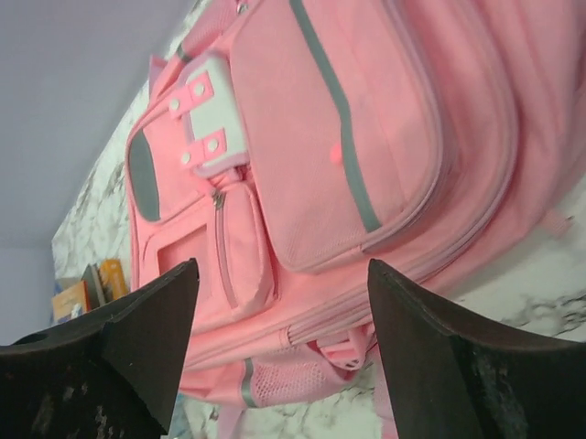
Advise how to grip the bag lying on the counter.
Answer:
Pinch a thick fold of its fabric or a sturdy strap, and avoid pulling on the mesh pocket.
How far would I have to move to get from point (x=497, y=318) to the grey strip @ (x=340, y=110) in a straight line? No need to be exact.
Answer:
17 cm
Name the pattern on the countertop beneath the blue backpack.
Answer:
The backpack is pink; the surface is speckled or marbled.
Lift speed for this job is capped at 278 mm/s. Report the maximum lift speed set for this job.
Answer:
278 mm/s
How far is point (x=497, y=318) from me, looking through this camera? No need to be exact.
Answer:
22 cm
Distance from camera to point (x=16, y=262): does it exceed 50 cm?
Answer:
yes
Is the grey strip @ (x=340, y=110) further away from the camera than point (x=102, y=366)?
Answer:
yes
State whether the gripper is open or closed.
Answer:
Open
